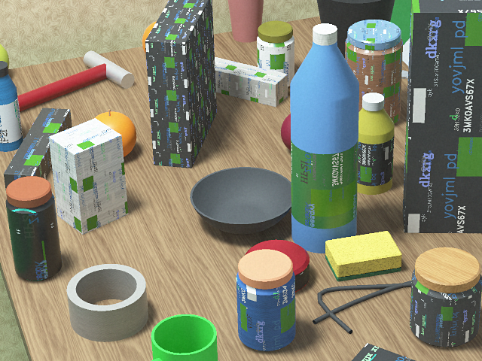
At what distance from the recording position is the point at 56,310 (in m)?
1.763

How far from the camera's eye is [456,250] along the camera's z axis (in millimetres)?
1684

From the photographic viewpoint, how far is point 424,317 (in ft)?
5.454

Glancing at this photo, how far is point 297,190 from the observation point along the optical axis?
71.75 inches

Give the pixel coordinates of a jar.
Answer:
(446, 297)

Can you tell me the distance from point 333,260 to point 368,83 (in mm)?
380

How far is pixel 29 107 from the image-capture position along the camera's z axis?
220.8cm

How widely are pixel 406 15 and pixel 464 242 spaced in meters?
2.744

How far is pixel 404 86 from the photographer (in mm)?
2246

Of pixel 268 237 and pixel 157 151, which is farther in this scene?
pixel 157 151

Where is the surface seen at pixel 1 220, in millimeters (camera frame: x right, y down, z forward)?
(-336, 56, 1943)

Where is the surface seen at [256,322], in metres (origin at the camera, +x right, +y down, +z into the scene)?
(0.018, 0.169, 1.654)

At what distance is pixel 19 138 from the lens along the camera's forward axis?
2105 millimetres

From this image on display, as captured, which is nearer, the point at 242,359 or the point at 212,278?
the point at 242,359

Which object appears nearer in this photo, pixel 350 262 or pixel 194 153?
pixel 350 262

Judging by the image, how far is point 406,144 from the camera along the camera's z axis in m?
1.854

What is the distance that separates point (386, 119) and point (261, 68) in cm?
35.7

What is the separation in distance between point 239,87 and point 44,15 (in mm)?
399
